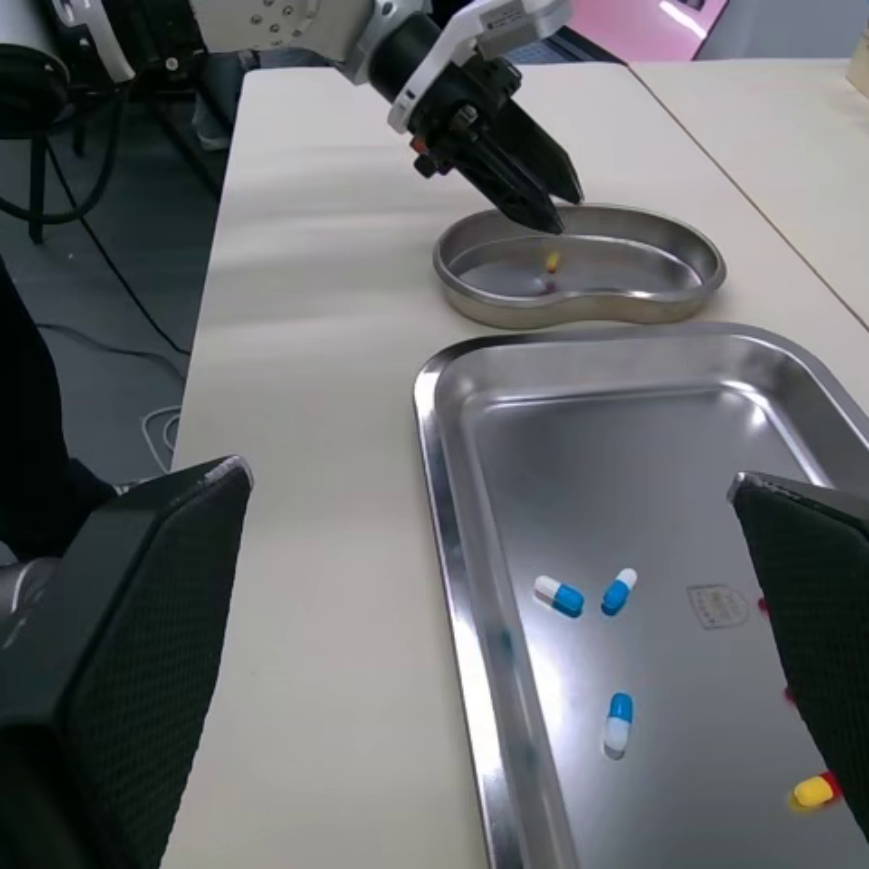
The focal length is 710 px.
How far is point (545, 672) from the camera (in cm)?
25.7
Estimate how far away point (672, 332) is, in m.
0.362
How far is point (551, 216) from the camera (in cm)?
41.6
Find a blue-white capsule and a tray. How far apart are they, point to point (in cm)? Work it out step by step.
Blue-white capsule: at (554, 592), depth ≈ 27.7 cm
Tray: at (634, 267), depth ≈ 43.9 cm
Gap in the image plane ≈ 18.3 cm
Depth gap = 43.9 − 27.7 = 16.2 cm
Distance = √(gap in the image plane² + depth gap²) = √(18.3² + 16.2²) = 24.4 cm
